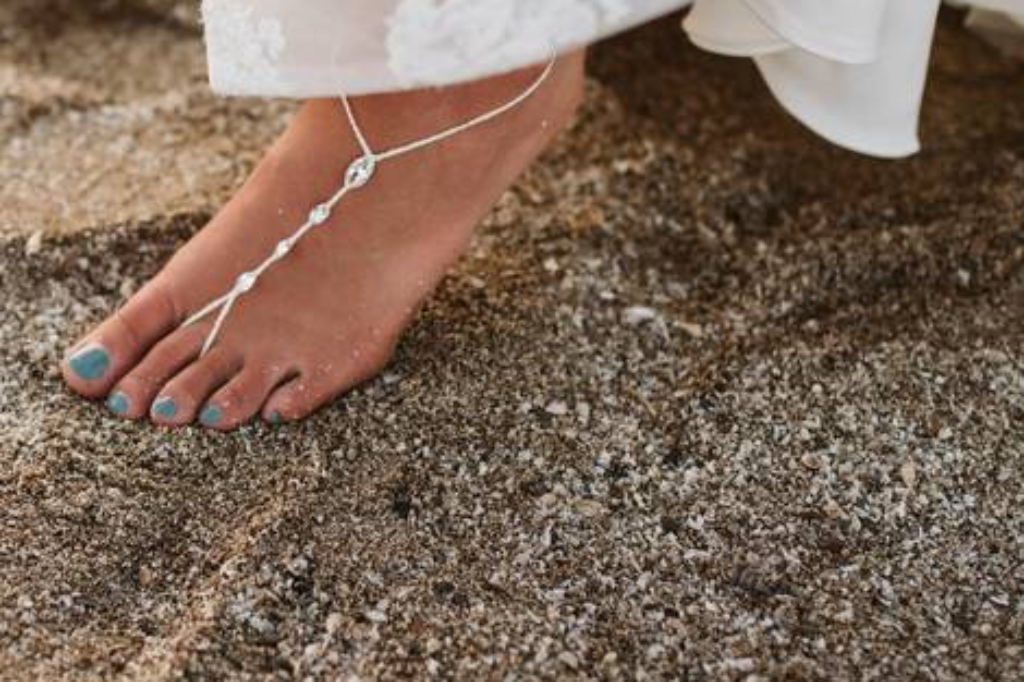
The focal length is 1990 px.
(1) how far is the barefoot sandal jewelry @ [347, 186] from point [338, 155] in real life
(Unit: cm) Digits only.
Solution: 1.1
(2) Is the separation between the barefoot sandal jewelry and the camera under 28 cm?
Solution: No
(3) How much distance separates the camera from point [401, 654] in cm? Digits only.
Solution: 59.1
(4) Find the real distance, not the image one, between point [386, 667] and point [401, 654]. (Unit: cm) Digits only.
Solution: 0.7
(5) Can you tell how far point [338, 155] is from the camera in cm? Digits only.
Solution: 67.4
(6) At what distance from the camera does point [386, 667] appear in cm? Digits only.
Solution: 58.8
